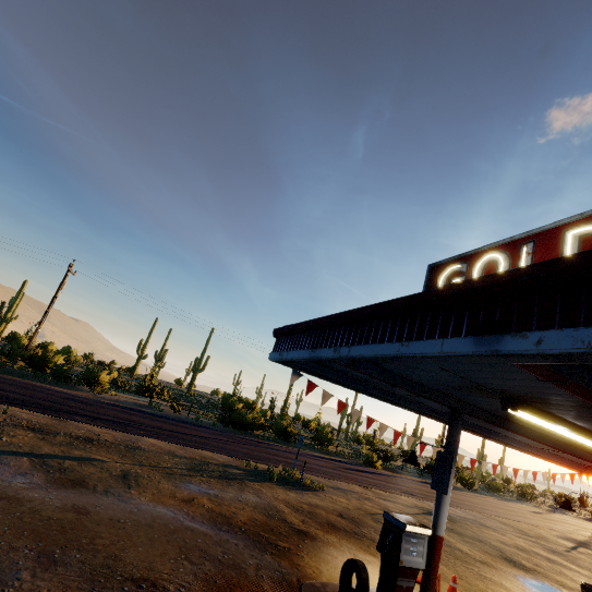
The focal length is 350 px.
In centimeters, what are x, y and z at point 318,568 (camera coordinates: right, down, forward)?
(52, 600, 735)

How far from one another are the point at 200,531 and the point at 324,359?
501cm

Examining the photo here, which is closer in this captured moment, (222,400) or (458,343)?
(458,343)

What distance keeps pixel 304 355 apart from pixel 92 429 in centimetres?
1095

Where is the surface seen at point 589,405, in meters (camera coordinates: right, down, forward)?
(4.15, 1.56, 4.71)

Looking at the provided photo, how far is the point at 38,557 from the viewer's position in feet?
16.6

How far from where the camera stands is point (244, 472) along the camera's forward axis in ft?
44.6

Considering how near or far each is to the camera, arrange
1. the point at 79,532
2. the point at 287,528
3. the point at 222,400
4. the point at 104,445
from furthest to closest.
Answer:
the point at 222,400, the point at 104,445, the point at 287,528, the point at 79,532

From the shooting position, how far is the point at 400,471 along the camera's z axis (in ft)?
106

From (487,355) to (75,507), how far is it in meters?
8.09

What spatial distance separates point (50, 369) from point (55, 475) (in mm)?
18656

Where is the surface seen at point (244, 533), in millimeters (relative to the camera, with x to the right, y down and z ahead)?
(-1189, 5629, 8002)

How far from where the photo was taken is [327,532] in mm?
9617

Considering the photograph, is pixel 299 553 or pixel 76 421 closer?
pixel 299 553

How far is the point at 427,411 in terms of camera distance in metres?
10.0

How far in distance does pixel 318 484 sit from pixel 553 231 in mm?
13492

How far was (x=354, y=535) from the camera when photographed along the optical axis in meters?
10.0

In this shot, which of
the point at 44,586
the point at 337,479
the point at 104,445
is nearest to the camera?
the point at 44,586

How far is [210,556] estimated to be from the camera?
6535 mm

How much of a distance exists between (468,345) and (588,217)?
3.38m

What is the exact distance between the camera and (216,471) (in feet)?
40.8

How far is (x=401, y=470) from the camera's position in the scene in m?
33.0

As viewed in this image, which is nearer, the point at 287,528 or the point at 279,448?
the point at 287,528
